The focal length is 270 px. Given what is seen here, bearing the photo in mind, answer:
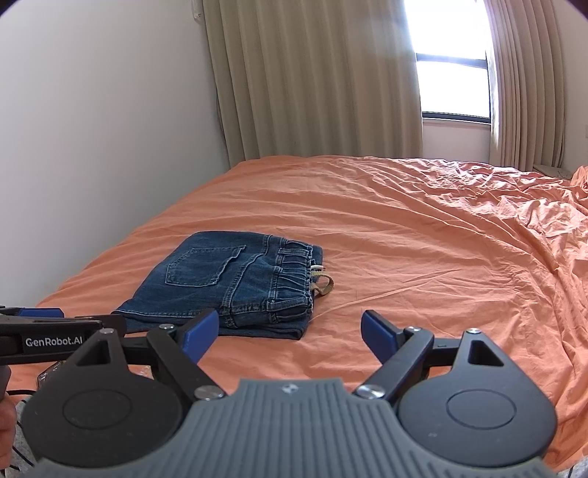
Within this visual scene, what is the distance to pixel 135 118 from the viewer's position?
3.724ft

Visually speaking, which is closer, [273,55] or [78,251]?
[78,251]

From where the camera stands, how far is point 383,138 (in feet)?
5.298

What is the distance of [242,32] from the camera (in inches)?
58.36

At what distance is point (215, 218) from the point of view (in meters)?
0.719

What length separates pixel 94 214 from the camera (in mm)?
980

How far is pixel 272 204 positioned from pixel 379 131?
122.2 centimetres

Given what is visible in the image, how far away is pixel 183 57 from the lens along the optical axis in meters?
1.389

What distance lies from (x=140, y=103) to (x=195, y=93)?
0.542 metres

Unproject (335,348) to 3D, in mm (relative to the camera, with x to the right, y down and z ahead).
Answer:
(60, 134, 342)

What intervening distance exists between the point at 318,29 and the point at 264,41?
0.384 m

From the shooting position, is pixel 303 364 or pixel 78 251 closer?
pixel 303 364

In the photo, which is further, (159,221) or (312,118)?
(312,118)

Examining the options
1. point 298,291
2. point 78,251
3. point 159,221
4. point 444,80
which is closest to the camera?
point 298,291

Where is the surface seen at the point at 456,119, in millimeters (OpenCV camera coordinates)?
(1174, -895, 1517)

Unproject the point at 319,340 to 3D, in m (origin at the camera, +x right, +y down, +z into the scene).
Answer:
(0.040, 0.127, 0.359)

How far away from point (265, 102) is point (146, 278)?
166.8 centimetres

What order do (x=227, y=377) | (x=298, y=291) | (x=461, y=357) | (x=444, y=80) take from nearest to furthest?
(x=461, y=357) < (x=227, y=377) < (x=298, y=291) < (x=444, y=80)

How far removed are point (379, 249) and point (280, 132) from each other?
154.0 centimetres

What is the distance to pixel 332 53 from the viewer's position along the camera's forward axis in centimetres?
141.5

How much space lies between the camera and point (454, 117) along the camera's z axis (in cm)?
154.3

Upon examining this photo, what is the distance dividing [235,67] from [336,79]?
74.3 centimetres

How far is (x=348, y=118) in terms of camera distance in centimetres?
163.3
